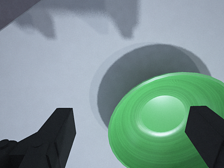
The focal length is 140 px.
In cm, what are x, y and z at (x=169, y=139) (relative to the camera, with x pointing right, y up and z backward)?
(9.3, -8.9, -23.1)

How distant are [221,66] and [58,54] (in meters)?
0.218

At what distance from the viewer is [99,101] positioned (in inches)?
8.58

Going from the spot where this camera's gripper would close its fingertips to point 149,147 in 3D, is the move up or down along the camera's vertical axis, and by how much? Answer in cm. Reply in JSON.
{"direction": "down", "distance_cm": 7.7}

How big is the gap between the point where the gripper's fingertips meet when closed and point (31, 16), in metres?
0.175

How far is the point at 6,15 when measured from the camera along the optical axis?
2.481 feet

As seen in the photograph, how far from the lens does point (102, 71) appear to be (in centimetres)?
20.0

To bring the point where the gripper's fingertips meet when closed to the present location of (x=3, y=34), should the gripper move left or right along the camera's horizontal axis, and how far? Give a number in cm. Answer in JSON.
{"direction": "left", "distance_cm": 15.3}

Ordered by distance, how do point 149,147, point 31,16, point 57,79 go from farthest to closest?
point 149,147 > point 57,79 > point 31,16

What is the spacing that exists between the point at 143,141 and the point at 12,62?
0.227 m

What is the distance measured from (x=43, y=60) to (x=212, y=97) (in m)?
0.229

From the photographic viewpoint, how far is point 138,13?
0.563ft

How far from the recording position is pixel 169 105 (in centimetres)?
21.2

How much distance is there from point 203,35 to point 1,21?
0.958 meters

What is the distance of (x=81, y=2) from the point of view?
169mm

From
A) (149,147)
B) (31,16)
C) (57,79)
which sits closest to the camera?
(31,16)

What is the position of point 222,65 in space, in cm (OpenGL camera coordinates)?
(14.7, 2.5, -19.1)

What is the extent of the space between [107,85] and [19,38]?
0.131 m

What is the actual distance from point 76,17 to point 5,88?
0.151 meters

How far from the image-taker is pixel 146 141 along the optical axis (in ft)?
0.756

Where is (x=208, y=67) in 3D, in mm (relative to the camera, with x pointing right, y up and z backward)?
(130, 23, -193)

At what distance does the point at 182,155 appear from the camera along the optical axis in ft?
0.722

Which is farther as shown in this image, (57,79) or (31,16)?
(57,79)

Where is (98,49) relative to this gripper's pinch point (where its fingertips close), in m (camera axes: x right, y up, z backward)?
(-0.030, 0.069, -0.093)

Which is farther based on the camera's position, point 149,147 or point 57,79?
point 149,147

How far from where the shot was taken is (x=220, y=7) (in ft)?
0.546
